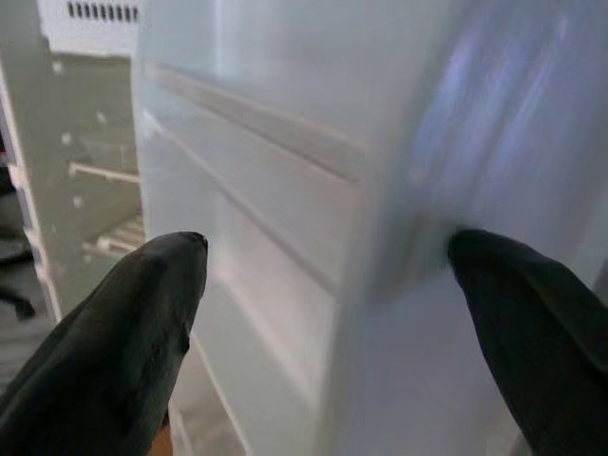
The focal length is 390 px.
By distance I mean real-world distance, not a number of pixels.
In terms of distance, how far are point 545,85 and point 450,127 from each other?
27mm

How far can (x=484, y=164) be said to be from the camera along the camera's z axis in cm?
9.5

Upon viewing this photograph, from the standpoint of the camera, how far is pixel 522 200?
10.4 centimetres

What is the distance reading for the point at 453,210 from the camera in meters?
0.097

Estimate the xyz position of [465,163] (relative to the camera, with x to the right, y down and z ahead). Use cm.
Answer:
(3.9, -1.4, 9.3)

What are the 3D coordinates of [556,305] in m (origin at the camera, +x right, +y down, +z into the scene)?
(0.043, 0.014, 0.065)

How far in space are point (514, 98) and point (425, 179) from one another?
0.028 meters

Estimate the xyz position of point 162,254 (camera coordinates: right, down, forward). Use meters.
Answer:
(-0.029, 0.006, 0.077)

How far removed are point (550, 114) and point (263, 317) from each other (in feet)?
0.789

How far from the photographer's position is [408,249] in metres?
0.097

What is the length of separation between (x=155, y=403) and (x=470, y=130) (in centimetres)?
8.8

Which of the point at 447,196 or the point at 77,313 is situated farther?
the point at 447,196

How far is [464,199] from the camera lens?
0.097 meters

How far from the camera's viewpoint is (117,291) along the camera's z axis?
65 millimetres

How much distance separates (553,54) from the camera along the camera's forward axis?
0.086 meters

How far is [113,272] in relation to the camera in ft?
0.231

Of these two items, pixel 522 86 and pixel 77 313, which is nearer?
pixel 77 313

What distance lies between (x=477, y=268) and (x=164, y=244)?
69 millimetres

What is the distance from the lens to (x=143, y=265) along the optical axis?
0.236 feet
